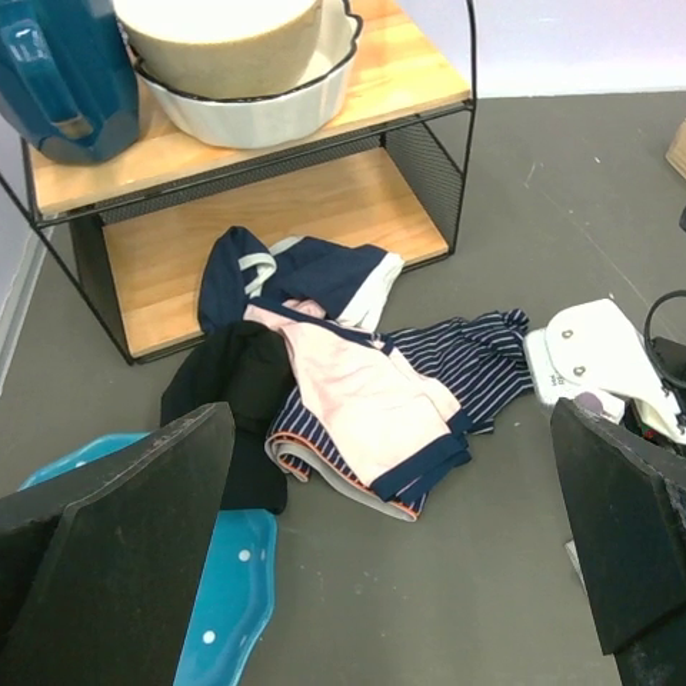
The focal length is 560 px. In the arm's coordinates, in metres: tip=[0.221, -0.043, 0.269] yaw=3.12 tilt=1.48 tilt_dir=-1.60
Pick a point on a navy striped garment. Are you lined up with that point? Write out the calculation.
Navy striped garment: pixel (475, 356)
Spot straight below the gripper: (386, 600)
Gap right in the picture ≈ 0.068 m
Gap up in the picture ≈ 0.172 m
Picture right, in the arm's axes = (cos(yaw), sin(yaw)) = (cos(3.12), sin(3.12)) = (-1.000, 0.022)
Picture up, in the arm's axes = (-sin(yaw), cos(yaw)) = (-0.022, -1.000)
Move = gap right · picture right + gap up · picture up = 0.068 · (-1.000, 0.022) + 0.172 · (-0.022, -1.000) = (-0.072, -0.171) m
New position = tip + move = (0.221, -0.043) + (-0.072, -0.171) = (0.149, -0.214) m
Distance to move = √((-0.072)² + (-0.171)²) = 0.186 m
Lined up (within 0.02 m)? 0.186 ≥ 0.02, so no
